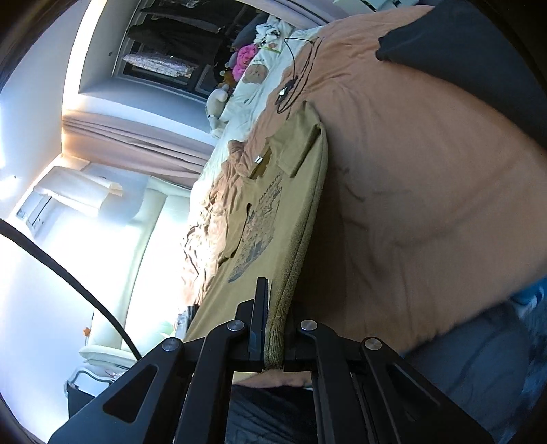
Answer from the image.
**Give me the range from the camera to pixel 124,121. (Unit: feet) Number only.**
4.7

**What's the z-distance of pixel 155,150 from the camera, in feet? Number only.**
5.6

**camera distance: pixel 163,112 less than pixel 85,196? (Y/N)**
N

